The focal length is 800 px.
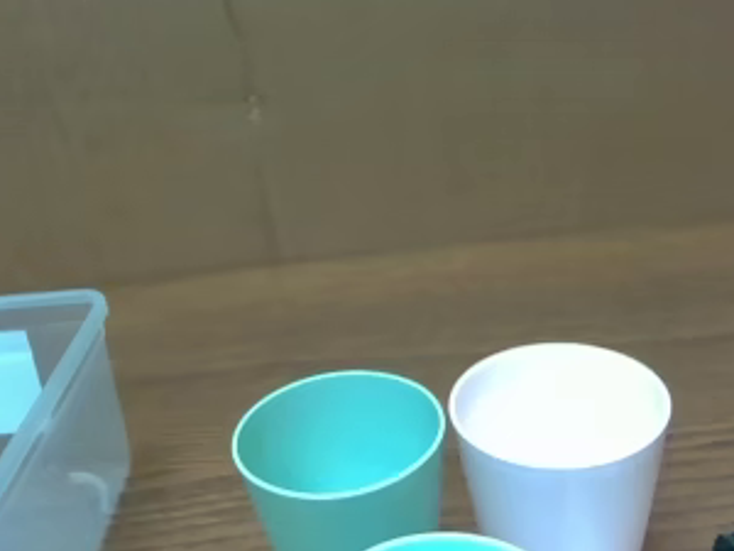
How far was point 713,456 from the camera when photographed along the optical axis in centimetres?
37.7

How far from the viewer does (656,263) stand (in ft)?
1.826

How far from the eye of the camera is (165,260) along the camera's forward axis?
638 mm

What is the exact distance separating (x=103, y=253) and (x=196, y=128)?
135 millimetres

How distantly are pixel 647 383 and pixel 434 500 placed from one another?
0.291ft

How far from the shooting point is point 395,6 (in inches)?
21.65

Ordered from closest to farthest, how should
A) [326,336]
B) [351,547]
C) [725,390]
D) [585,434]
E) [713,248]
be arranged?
[351,547] → [585,434] → [725,390] → [326,336] → [713,248]

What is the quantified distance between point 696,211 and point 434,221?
19.4 cm

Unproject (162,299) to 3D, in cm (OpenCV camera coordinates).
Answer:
(-15.9, 1.9, 60.7)

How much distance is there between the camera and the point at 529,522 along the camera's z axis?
10.94 inches

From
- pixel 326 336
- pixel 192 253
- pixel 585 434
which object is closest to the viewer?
pixel 585 434

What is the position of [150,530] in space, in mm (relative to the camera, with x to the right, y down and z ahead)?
(-105, 123, 375)

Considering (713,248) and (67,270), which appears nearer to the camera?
(713,248)

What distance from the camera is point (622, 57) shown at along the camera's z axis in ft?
1.843

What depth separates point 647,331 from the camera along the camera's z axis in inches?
18.93

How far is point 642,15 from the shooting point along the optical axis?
55.0cm

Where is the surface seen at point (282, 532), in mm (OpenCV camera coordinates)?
(-30, 91, 277)

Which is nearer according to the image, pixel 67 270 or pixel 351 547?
pixel 351 547

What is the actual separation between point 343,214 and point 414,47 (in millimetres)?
135

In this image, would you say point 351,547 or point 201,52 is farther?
point 201,52

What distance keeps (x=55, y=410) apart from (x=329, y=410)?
0.358 feet

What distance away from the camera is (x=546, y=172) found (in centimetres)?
59.8

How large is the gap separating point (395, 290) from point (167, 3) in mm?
258
